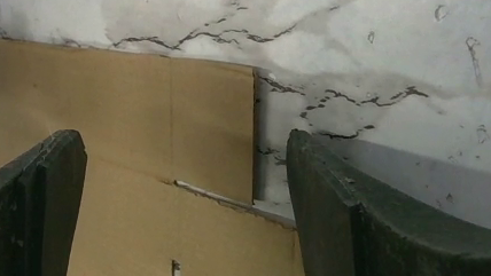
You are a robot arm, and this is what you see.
Question: Need depth of the cardboard at <160, 109> from the camera. Round it.
Answer: ~19 cm

Question: Is the cardboard at <160, 109> on the left or right of the gripper as seen in the photo?
Answer: left

